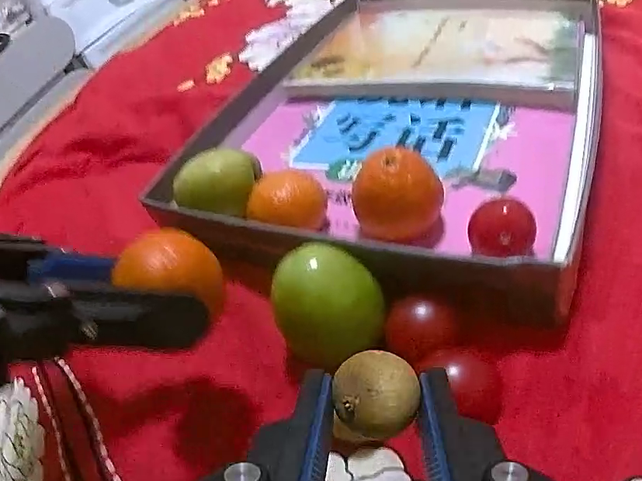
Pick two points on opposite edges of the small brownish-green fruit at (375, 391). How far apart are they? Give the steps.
Real size ≈ 2.4 cm
Endpoints: (375, 350), (377, 445)
Size in the image = √((377 - 375)² + (445 - 350)²) = 95 px
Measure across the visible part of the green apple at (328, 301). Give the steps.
Real size ≈ 4.2 cm
Endpoints: (279, 331), (372, 275)
Size in the image = √((372 - 279)² + (331 - 275)²) = 109 px
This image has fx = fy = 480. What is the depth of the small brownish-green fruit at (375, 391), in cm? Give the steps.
Distance from the camera = focal length × real size / size in the image = 480 × 2.4 / 95 = 12.1 cm
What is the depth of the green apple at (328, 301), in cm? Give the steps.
Distance from the camera = focal length × real size / size in the image = 480 × 4.2 / 109 = 18.5 cm
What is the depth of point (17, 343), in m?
0.084
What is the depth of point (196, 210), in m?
0.224
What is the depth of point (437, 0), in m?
0.384
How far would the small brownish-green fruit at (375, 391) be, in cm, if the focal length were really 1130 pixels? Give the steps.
Distance from the camera = focal length × real size / size in the image = 1130 × 2.4 / 95 = 28.5 cm
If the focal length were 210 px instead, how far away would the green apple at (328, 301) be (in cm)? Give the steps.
Distance from the camera = focal length × real size / size in the image = 210 × 4.2 / 109 = 8.1 cm
